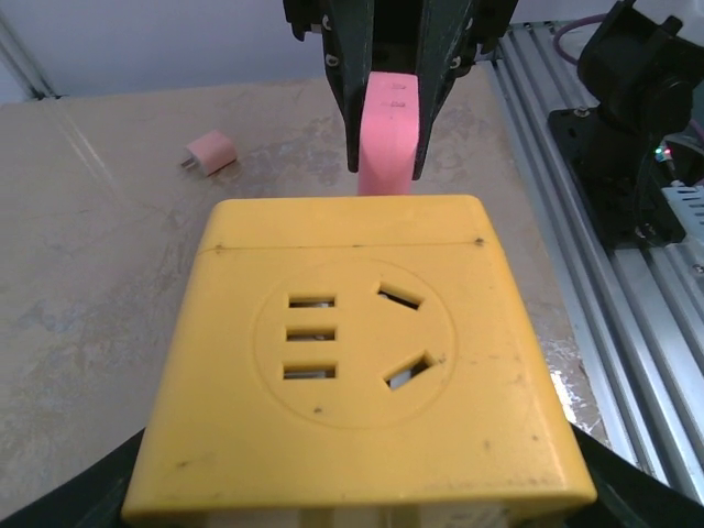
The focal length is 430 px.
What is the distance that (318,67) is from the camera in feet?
2.19

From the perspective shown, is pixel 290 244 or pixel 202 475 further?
pixel 290 244

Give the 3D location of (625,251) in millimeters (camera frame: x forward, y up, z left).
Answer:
(380, 13, -242)

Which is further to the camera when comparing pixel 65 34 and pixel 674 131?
pixel 65 34

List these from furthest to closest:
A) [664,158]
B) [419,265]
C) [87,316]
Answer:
[664,158] > [87,316] > [419,265]

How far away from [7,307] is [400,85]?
44.3 centimetres

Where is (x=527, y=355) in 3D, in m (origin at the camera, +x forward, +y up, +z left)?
(0.062, -0.013, -0.025)

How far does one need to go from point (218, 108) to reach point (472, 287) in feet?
1.91

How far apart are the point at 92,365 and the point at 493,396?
0.39m

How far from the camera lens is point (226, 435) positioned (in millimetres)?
55

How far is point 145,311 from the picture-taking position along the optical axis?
384 mm

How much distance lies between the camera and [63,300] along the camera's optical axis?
1.309ft

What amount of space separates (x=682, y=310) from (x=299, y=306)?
384mm

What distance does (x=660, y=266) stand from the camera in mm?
365

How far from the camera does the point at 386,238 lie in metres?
0.08

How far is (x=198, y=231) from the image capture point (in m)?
0.44

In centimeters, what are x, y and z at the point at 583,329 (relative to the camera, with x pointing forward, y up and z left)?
(34.5, -5.2, -18.6)

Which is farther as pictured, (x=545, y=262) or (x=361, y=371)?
(x=545, y=262)

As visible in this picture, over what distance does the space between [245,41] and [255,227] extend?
655 millimetres

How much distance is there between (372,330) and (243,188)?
0.43m

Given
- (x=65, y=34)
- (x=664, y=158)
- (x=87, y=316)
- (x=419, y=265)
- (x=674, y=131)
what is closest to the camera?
(x=419, y=265)

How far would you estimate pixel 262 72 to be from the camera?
66.8cm

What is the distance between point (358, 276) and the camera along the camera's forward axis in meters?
0.07
